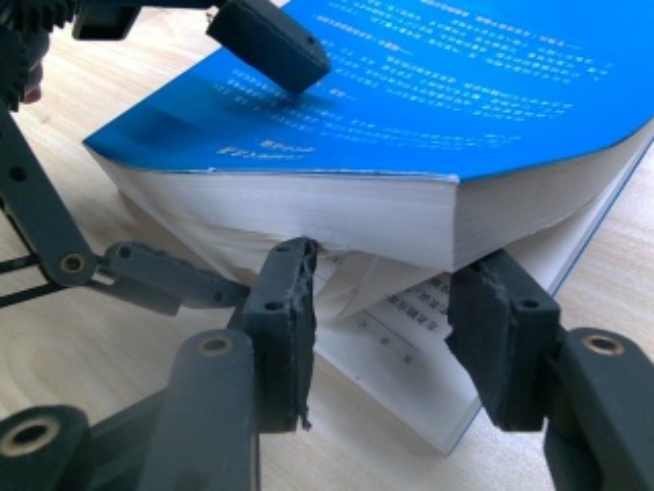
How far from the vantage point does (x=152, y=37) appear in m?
0.264

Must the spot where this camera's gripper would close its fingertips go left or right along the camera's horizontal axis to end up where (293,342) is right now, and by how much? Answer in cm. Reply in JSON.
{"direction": "left", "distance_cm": 1.9}

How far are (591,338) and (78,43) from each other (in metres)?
0.310

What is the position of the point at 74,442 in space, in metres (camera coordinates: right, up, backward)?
(-0.029, -0.023, -0.053)

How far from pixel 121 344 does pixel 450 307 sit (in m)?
0.117

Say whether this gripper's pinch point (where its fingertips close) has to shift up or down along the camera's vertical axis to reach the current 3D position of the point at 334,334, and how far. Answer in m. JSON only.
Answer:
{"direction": "down", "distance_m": 0.024}

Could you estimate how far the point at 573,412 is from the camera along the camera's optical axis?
0.063 m

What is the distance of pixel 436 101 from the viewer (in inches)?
6.11

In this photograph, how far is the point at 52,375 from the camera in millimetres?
153

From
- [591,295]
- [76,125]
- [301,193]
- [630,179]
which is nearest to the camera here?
[301,193]

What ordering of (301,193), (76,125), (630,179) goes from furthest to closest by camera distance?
(76,125), (630,179), (301,193)

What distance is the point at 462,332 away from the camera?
3.64 inches

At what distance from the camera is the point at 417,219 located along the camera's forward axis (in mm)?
79

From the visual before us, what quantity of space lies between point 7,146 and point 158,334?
0.075 metres

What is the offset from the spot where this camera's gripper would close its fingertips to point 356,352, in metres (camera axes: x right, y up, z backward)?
(-0.004, -0.029, -0.034)

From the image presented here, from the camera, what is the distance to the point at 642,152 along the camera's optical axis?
0.573ft

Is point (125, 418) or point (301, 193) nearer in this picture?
point (125, 418)

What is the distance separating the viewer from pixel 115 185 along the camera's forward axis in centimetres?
19.0

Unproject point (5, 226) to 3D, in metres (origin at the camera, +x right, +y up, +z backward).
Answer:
(-0.137, 0.008, -0.194)

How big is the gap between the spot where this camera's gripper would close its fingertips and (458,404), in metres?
0.054

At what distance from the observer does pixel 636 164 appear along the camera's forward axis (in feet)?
0.569

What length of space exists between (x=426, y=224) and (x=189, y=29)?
0.805 ft

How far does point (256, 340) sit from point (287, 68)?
0.396 feet

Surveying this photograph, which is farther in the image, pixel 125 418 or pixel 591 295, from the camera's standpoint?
pixel 591 295

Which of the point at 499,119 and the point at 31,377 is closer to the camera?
the point at 499,119

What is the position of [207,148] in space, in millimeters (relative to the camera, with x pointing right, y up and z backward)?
(-38, 31, -143)

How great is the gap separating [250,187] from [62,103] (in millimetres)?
189
